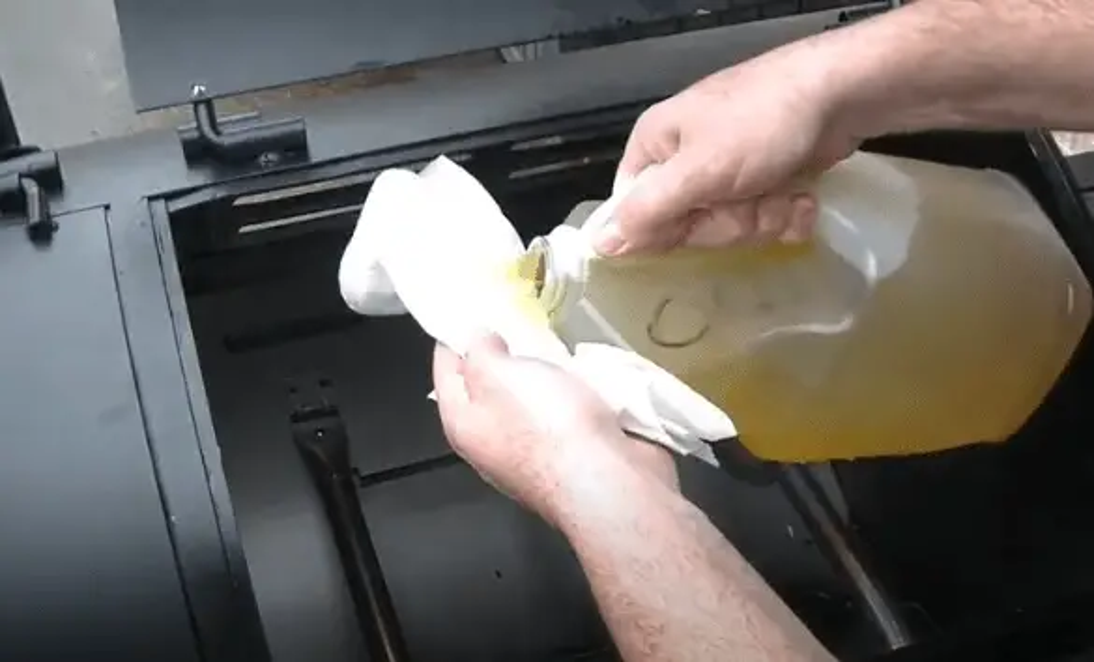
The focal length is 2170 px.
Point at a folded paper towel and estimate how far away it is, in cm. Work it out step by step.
Location: (470, 296)
Edge pixels: (361, 210), (724, 438)
Size in pixels = √((724 − 361)² + (438 − 210)²) = 429 px
Actual size ≈ 18.9 cm
Depth = focal length × actual size / size in pixels = 2170 × 18.9 / 429 = 95.6 cm
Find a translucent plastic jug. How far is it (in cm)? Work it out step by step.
Location: (848, 311)
Edge pixels: (550, 316), (1089, 305)
Size in pixels = √((1089 − 550)² + (316 − 305)²) = 539 px
Actual size ≈ 26.1 cm
Depth = focal length × actual size / size in pixels = 2170 × 26.1 / 539 = 105.1 cm
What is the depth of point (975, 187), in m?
1.062
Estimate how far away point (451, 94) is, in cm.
101.6
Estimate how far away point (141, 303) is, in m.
0.914
